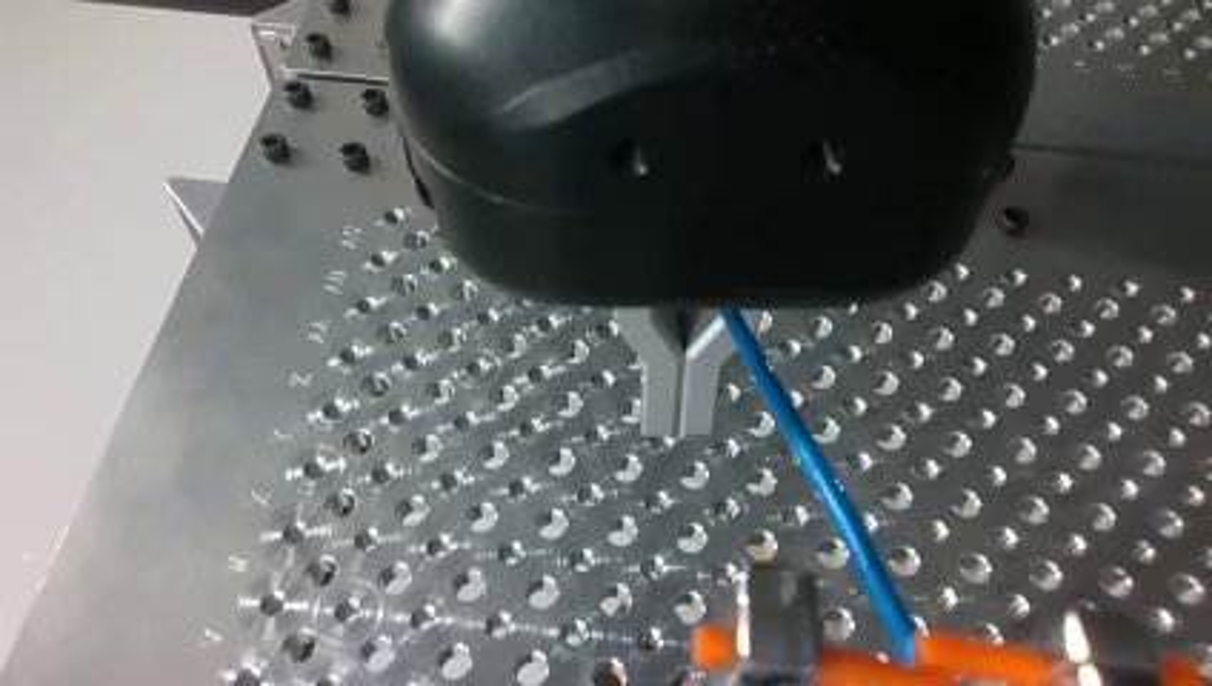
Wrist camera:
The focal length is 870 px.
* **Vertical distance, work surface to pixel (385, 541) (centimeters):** 0.0
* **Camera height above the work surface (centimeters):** 23.2
